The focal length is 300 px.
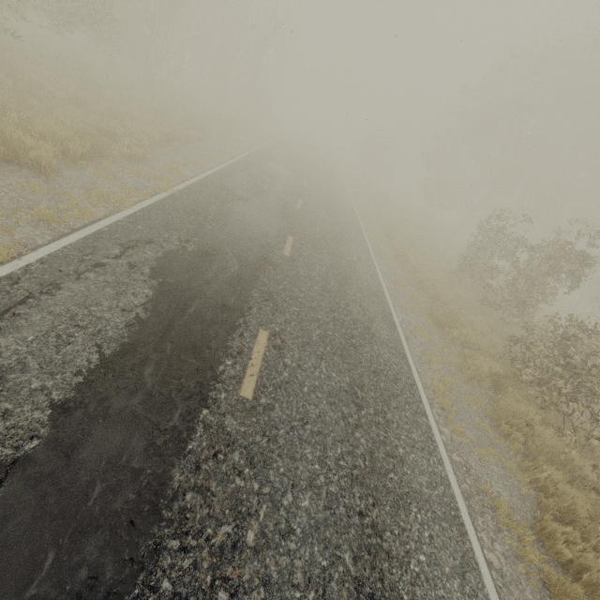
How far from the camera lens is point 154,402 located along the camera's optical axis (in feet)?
11.4

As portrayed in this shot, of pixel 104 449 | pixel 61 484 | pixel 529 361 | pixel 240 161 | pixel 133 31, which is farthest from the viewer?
pixel 133 31

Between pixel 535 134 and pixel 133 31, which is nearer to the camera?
pixel 133 31

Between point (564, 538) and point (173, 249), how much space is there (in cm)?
864

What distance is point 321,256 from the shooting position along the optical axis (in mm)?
9492

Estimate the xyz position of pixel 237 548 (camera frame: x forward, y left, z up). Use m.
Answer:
(2.76, 0.57, -2.29)

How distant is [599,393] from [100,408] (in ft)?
31.9

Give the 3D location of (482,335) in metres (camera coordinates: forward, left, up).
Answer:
(10.77, -6.54, -1.26)

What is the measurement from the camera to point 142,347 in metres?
3.98

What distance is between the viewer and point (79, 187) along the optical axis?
678 cm

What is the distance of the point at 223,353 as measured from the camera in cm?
451

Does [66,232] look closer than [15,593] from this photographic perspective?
No

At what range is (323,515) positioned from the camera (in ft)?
11.0

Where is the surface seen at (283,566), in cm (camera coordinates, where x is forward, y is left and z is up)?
(281, 15, -250)

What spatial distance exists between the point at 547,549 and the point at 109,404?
6.81 meters

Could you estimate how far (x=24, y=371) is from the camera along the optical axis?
3.15 metres

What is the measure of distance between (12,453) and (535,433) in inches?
356

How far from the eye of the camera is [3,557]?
83.7 inches

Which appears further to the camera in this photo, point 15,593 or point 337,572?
point 337,572

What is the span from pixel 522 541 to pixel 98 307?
7226 millimetres

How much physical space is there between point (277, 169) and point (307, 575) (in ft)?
57.4

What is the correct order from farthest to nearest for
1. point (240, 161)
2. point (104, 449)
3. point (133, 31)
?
point (133, 31), point (240, 161), point (104, 449)

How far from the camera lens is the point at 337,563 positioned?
304 centimetres
